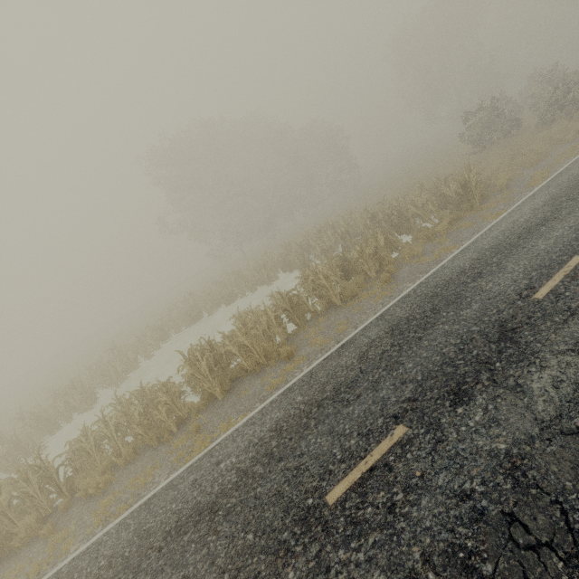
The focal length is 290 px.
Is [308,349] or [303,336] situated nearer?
[308,349]

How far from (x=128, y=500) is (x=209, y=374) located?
12.2 ft

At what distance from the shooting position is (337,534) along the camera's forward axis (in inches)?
161

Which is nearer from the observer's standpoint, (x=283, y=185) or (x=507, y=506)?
(x=507, y=506)

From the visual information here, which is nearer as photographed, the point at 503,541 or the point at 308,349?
the point at 503,541

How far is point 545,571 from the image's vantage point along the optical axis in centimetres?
291

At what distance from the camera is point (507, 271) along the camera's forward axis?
749 centimetres

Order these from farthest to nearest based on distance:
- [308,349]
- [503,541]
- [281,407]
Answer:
1. [308,349]
2. [281,407]
3. [503,541]

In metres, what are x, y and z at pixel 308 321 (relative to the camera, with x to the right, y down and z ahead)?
(0.79, 1.31, 11.80)

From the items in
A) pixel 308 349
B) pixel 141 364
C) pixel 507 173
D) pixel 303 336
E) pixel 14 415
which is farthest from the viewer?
pixel 14 415

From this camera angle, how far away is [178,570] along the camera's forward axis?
4.82m

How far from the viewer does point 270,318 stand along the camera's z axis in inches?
425

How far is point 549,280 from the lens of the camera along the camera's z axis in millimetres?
6418

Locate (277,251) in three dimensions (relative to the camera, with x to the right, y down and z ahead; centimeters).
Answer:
(-135, -426, 3209)

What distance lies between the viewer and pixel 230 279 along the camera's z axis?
24828 millimetres

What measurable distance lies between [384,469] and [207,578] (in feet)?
10.5

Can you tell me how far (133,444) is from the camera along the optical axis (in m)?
9.37

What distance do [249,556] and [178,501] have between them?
2.61 m

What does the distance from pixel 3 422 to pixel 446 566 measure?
3271 cm
